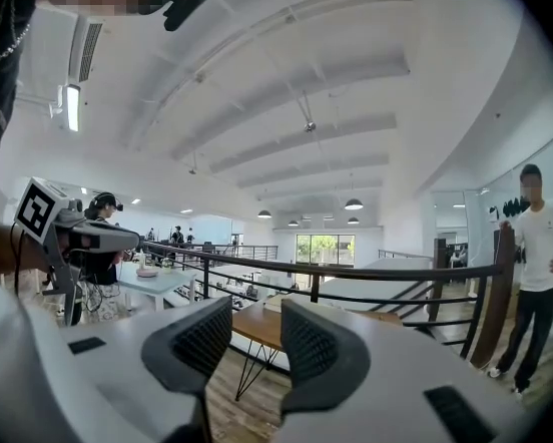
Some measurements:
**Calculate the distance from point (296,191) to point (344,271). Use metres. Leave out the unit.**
5.222

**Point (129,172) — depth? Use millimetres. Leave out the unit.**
2993

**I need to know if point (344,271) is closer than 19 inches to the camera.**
Nope

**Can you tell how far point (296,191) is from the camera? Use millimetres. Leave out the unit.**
6045

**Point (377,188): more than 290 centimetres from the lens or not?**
Yep

